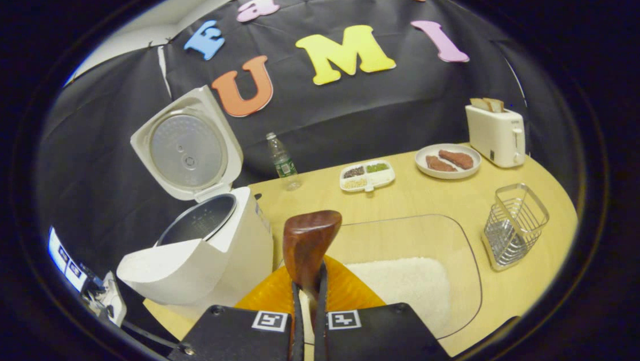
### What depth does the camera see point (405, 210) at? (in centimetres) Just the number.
35.1

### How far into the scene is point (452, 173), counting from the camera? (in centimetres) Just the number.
37.0

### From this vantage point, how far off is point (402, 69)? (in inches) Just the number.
21.4

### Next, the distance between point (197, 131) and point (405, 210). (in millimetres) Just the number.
449

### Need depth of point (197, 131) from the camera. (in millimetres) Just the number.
277

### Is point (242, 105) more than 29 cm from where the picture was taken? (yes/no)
Yes.

